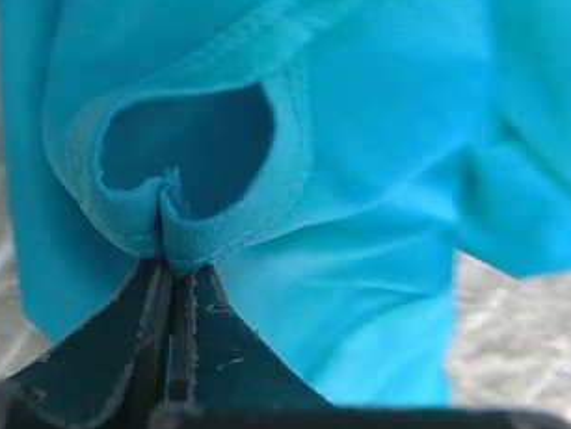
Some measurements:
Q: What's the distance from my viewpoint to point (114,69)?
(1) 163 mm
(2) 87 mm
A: (1) 163 mm
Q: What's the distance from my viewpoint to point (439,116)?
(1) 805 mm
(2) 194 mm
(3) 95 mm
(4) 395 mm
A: (2) 194 mm
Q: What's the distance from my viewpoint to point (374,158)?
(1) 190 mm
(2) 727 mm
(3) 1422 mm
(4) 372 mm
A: (1) 190 mm
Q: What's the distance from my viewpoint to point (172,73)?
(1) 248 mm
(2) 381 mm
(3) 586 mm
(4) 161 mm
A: (4) 161 mm
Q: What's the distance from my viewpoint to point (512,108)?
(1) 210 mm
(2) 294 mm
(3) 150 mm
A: (1) 210 mm
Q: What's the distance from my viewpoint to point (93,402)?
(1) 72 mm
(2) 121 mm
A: (1) 72 mm
